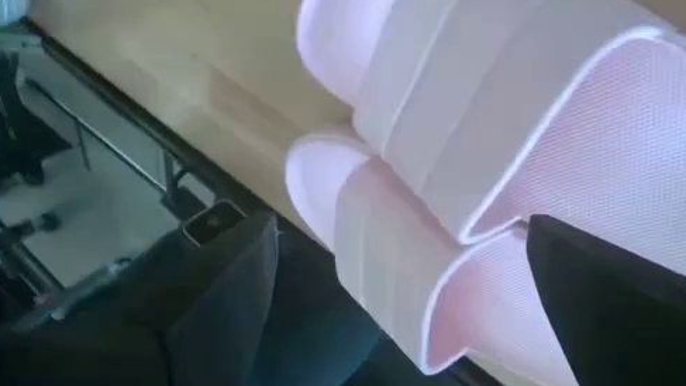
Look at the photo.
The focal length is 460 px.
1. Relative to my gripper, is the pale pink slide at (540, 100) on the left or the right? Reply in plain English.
It's right for the pale pink slide at (540, 100).
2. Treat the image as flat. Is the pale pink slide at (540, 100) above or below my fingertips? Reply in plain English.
In the image, the pale pink slide at (540, 100) is above the fingertips.
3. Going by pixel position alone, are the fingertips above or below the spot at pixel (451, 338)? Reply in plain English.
In the 2D image, the fingertips are above the spot at pixel (451, 338).
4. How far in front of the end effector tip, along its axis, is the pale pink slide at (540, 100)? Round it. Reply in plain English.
3 centimeters from the fingertips.
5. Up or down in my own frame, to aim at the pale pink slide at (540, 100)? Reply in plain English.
Should be up.
